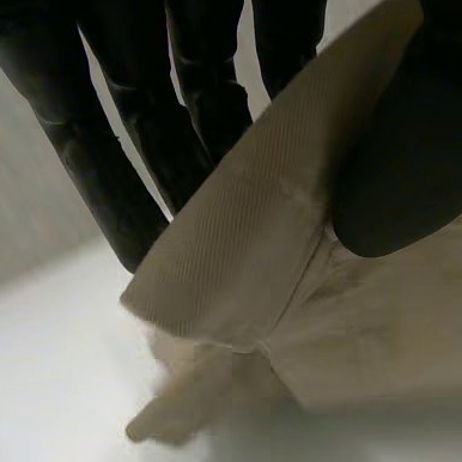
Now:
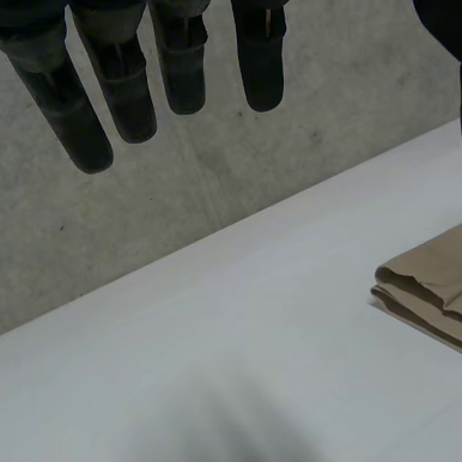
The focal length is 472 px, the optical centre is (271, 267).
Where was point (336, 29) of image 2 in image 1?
out of view
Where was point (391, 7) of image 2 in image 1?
out of view
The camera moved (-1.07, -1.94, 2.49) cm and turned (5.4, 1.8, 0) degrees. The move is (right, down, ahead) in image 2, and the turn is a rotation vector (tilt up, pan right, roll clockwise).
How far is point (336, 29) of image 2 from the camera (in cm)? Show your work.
Same point in image 1: out of view, so can't triangulate
Estimated depth ≈ 76.5 cm
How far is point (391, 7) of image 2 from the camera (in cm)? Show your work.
Same point in image 1: out of view, so can't triangulate
Estimated depth ≈ 79.8 cm
